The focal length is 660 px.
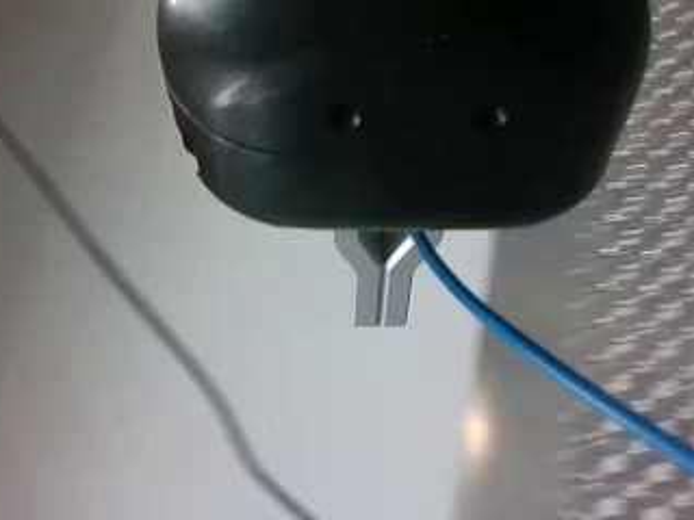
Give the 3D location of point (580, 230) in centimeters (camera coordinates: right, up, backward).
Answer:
(12.8, 1.6, -36.6)

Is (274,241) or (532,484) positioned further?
(274,241)

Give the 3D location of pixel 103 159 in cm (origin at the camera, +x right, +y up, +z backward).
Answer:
(-21.3, 8.8, -57.4)

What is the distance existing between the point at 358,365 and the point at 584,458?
13.4 centimetres

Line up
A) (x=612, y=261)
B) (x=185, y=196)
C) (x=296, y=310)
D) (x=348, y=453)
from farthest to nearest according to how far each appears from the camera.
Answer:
(x=185, y=196), (x=296, y=310), (x=348, y=453), (x=612, y=261)

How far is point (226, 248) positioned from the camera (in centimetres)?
47.4

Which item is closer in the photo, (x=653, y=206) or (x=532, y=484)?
(x=532, y=484)

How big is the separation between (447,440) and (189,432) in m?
0.174

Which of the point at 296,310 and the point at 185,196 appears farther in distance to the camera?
the point at 185,196

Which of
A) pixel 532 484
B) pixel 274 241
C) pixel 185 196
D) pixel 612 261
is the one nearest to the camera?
pixel 532 484

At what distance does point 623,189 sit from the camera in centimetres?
36.5

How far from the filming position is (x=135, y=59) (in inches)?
24.00

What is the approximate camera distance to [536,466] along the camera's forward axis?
33.1 centimetres

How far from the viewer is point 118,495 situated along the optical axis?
43.3 cm

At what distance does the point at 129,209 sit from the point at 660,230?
38.9 centimetres

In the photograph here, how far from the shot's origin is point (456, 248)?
397 mm

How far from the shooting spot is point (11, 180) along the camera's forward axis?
2.022ft

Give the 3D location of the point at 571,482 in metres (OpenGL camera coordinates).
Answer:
(0.109, -0.108, -0.321)

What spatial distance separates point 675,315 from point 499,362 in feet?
0.291

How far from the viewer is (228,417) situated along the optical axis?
1.375 ft

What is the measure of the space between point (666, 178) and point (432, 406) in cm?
17.5

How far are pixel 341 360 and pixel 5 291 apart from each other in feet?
1.096

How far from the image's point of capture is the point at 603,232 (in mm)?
360
